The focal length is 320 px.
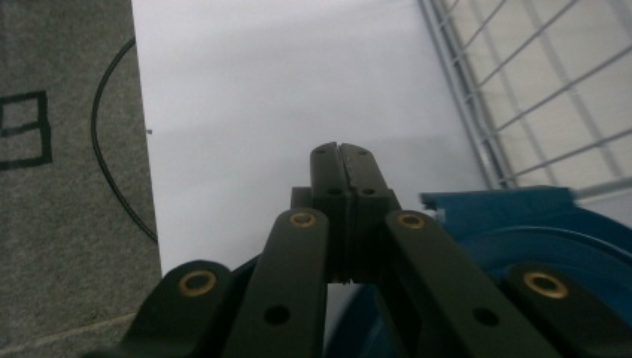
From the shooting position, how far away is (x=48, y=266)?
0.70 m

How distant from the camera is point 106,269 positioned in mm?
715

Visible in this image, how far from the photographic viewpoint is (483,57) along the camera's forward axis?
7.72 inches

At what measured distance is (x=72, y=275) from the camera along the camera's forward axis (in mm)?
703

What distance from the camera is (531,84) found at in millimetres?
195

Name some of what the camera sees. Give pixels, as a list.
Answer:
- black cable (99, 155)
- blue container (553, 240)

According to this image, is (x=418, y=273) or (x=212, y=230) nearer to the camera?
(x=418, y=273)

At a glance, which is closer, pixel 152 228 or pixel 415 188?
pixel 415 188

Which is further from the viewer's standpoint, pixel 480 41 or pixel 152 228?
pixel 152 228

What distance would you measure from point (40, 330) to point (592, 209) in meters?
0.93

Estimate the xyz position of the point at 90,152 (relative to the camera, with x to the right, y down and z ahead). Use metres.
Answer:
(-0.542, -0.063, 0.769)

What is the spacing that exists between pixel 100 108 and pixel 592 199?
94.7 centimetres

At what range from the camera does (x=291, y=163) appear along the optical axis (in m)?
0.17

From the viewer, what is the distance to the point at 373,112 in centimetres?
18.1

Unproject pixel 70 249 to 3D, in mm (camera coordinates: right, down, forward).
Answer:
(-547, 157, 715)

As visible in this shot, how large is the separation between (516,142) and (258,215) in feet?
0.49

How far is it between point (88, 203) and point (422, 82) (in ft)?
2.67

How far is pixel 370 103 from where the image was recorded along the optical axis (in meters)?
0.18
